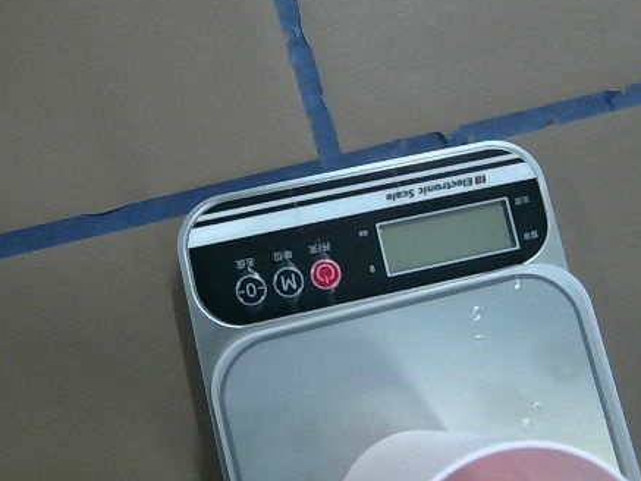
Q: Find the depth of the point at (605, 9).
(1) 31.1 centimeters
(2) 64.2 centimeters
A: 1
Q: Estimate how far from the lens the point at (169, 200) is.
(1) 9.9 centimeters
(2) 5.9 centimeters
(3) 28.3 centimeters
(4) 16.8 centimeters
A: 3
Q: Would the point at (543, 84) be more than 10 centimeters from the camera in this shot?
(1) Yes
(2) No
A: 1
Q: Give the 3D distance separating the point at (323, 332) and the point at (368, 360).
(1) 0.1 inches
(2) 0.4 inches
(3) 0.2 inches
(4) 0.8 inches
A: 4
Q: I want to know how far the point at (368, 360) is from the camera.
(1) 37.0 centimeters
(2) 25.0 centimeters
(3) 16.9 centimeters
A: 2
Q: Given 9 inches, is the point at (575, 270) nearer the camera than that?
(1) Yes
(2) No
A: 2
